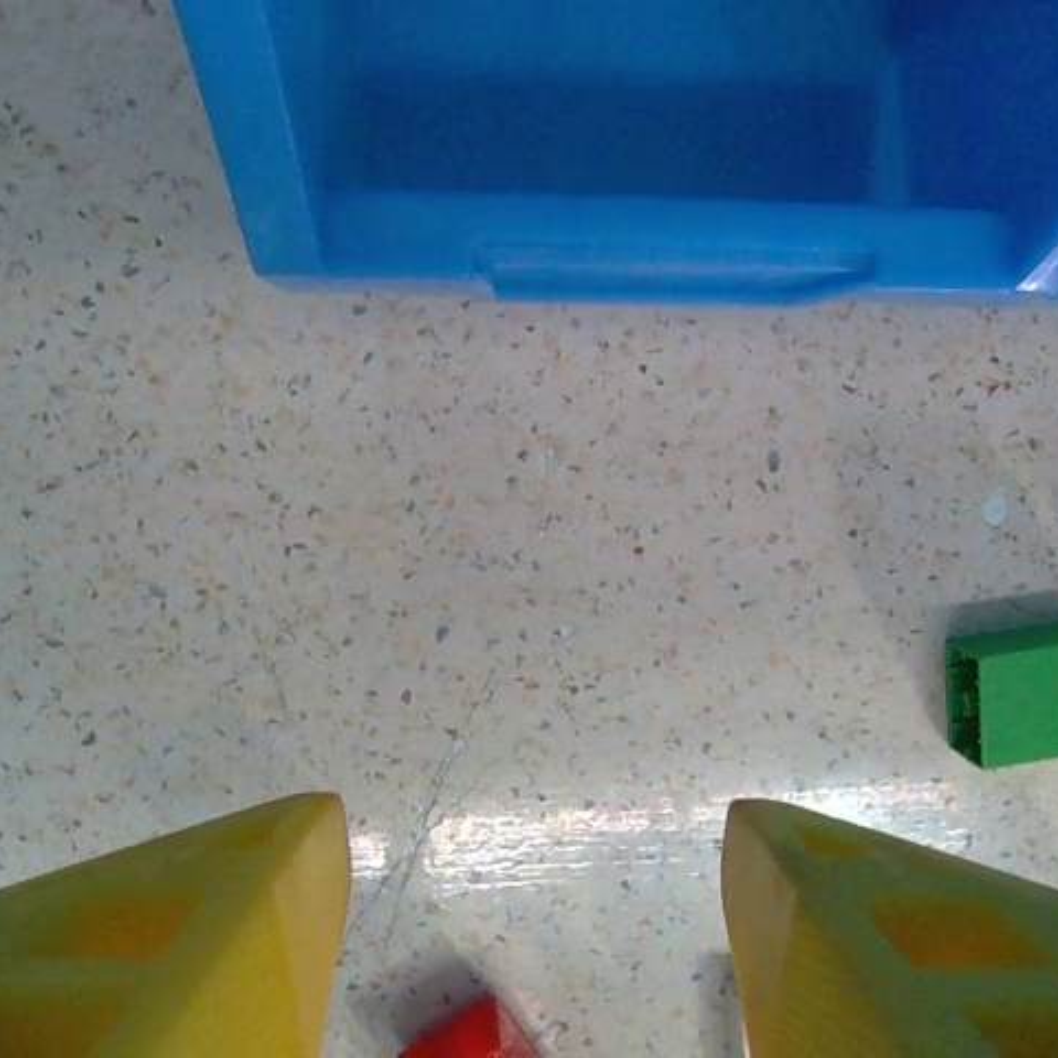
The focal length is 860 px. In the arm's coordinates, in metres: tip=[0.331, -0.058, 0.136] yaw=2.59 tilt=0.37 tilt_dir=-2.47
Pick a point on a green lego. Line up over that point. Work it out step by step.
Green lego: pixel (1030, 693)
Going straight down, the gripper lands at: (471, 602)
Gap right in the image ≈ 0.143 m
Gap up in the image ≈ -0.025 m
Image right, in the arm's axes = (cos(yaw), sin(yaw)) = (cos(2.59), sin(2.59)) = (-0.852, 0.524)
Image up, in the arm's axes = (-sin(yaw), cos(yaw)) = (-0.524, -0.852)
Move = gap right × image right + gap up × image up = 0.143 × (-0.852, 0.524) + (-0.025) × (-0.524, -0.852) = (-0.109, 0.096) m
Target = tip + move = (0.331, -0.058) + (-0.109, 0.096) = (0.222, 0.038) m
Distance to move = √((-0.109)² + 0.096²) = 0.145 m
Lined up before the move (within 0.02 m)? 0.145 ≥ 0.02, so no
